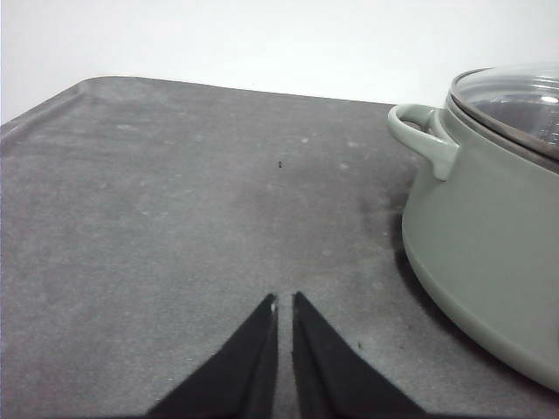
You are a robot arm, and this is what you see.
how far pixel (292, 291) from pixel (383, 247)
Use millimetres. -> I'd say 104 millimetres.
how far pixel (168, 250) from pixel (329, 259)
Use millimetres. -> I'd say 133 millimetres.
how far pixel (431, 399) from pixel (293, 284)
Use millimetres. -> I'd say 119 millimetres.
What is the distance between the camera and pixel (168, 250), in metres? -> 0.323 metres from the camera.
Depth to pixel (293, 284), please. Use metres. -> Close to 0.302 metres.
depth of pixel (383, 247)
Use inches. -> Roughly 13.9 inches from the viewpoint.
